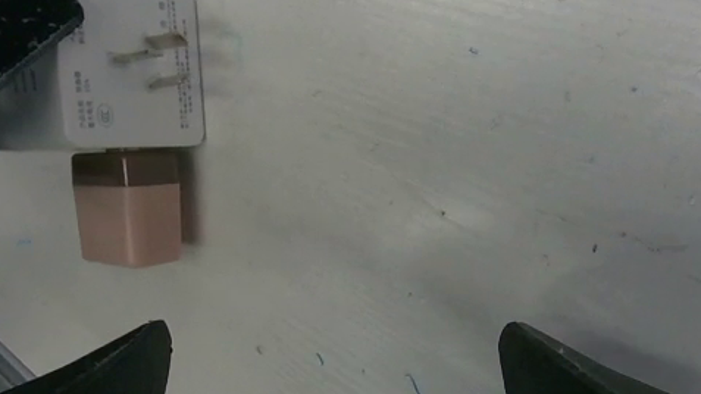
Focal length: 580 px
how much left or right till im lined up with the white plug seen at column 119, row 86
Left: 0.076 meters.
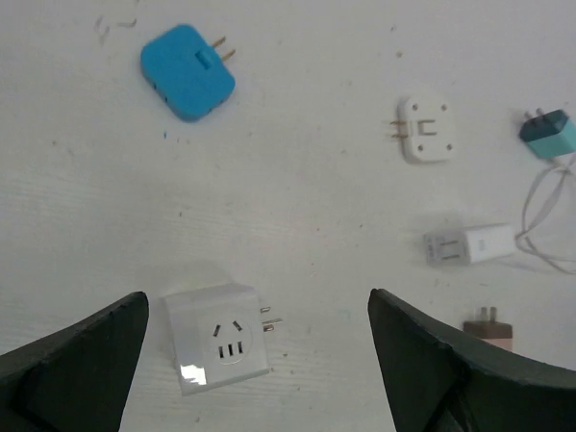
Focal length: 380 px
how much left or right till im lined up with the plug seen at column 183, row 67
Left: 0.065 meters.
